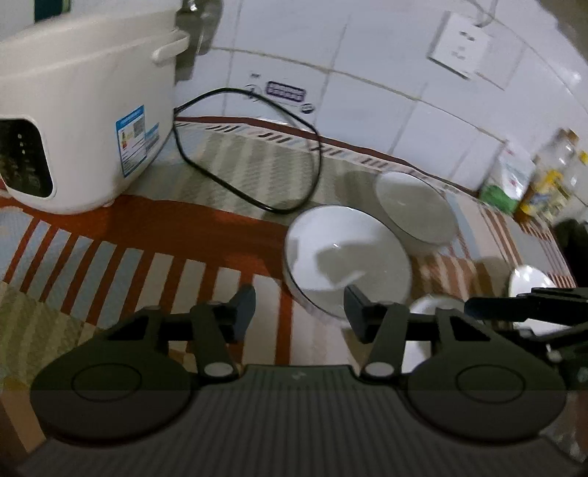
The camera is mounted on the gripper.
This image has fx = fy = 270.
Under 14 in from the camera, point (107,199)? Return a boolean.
true
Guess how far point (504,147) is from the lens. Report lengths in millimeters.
The depth is 418 mm.
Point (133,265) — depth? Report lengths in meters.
About 0.229 m.
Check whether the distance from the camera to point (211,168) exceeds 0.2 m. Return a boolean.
true
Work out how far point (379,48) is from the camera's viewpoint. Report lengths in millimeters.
It's 330 mm away.
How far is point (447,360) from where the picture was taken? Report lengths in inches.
Roughly 2.2 in from the viewpoint.
